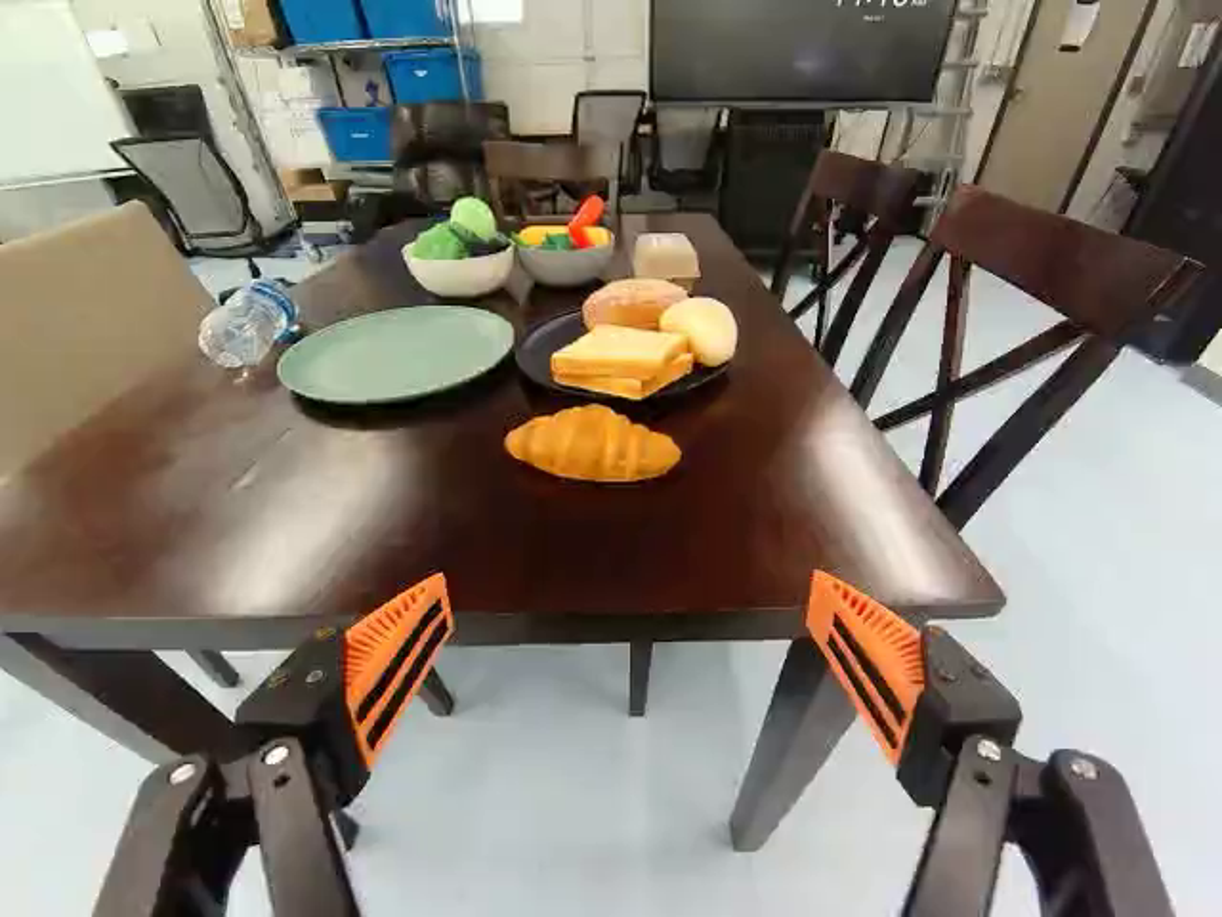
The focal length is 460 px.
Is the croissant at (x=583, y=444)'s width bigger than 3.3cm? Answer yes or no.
yes
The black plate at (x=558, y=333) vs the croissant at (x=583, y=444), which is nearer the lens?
croissant
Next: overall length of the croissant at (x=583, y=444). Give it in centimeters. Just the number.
13.9
